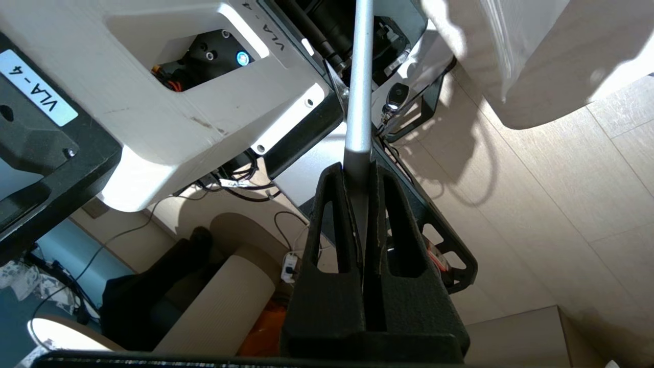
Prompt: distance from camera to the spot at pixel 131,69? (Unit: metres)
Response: Looks like 0.204 metres.

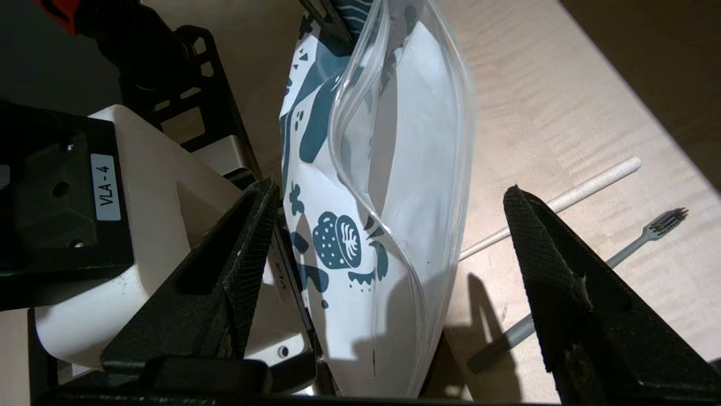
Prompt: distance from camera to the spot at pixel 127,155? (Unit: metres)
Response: Looks like 0.209 metres.

